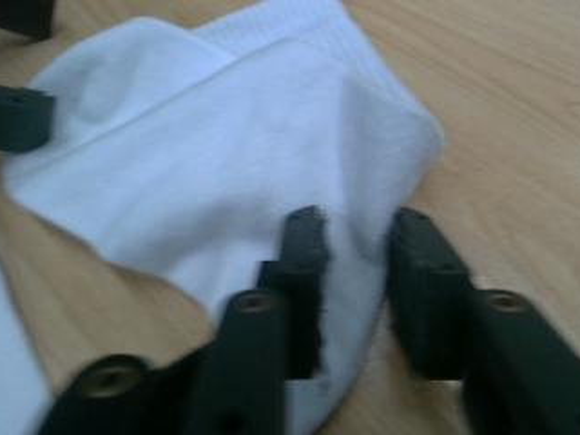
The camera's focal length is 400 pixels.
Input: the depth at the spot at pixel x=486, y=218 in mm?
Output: Approximately 111 millimetres.
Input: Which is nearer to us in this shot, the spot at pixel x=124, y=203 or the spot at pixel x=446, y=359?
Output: The spot at pixel x=446, y=359.
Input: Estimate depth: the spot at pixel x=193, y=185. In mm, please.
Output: Approximately 104 millimetres.
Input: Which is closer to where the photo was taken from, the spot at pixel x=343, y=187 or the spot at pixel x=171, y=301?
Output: The spot at pixel x=343, y=187.
